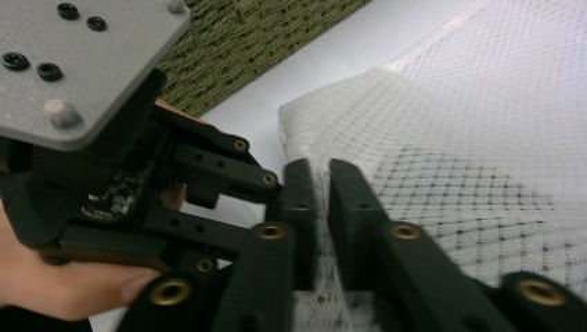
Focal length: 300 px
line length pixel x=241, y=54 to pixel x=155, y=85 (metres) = 0.193
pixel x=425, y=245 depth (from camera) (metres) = 0.071
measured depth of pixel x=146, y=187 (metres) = 0.101
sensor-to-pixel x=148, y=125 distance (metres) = 0.115
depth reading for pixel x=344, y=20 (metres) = 0.311
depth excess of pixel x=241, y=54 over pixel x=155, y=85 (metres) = 0.178
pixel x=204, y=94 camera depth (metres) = 0.267
